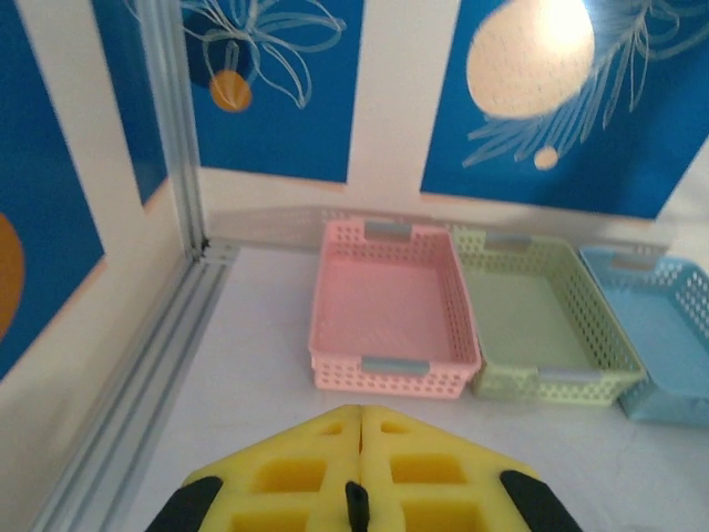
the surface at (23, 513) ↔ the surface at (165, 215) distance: 42.6 cm
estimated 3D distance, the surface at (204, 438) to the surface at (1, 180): 33.0 cm
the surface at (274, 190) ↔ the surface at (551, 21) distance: 48.0 cm
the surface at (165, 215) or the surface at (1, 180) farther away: The surface at (165, 215)
